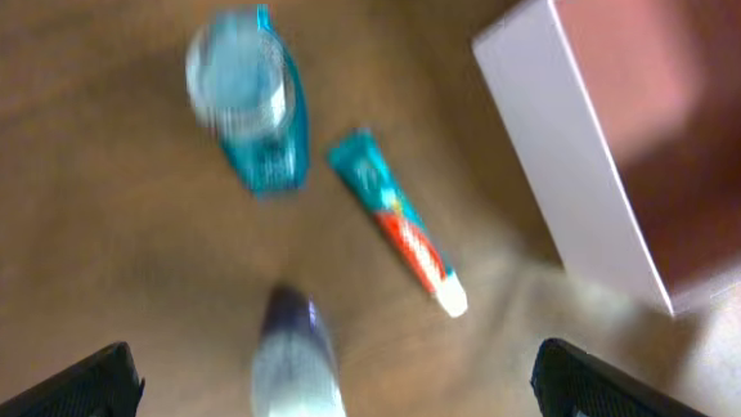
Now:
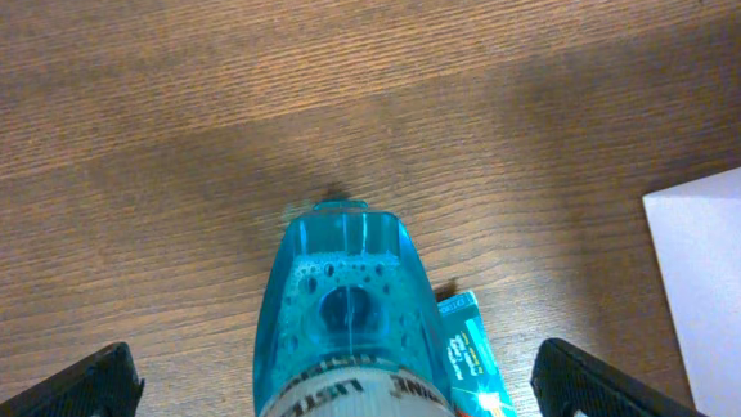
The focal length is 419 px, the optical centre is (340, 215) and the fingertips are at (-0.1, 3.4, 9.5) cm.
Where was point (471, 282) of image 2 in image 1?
[366, 122]
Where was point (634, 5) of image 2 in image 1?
out of view
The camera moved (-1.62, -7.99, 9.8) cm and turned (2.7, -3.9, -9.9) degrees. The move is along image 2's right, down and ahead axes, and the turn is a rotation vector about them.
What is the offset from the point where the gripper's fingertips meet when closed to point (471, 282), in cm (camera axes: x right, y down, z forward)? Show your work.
Same point in image 1: (366, 122)
Lens distortion: small
Corrected for the turn = (366, 122) rotated by (-2.7, 3.9, 9.9) degrees = (408, 150)
Parallax in y = 150 - 282 = -132 px
Pixels from centre = 150 - 215 = -65 px
Depth = (focal length · move down - pixels from centre · move ahead) / parallax = (419 · (-7.99) - (-65) · 9.8) / (-132) = (-3347.81 - (-637)) / (-132) = -2710.81 / (-132) = 20.5 cm
Right of the camera = (x - centre x) · depth / focal length = (471 - 340) · 20.5 / 419 = 6.4 cm
Down from the camera = (y - centre y) · depth / focal length = (282 - 215) · 20.5 / 419 = 3.3 cm
Offset = (right, down, depth) - fingertips = (6.4, 3.3, 20.5) - (-0.1, 3.4, 9.5) = (6.5, -0.1, 11.0) cm
Between the fingers? no
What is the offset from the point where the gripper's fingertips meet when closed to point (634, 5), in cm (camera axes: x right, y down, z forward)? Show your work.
Same point in image 1: out of view, so can't triangulate
Depth ≈ 20.3 cm
Right of the camera ≈ 14.5 cm
Down from the camera ≈ -10.3 cm
Offset = (right, down, depth) - fingertips = (14.5, -10.3, 20.3) - (-0.1, 3.4, 9.5) = (14.6, -13.7, 10.8) cm
Between the fingers? no
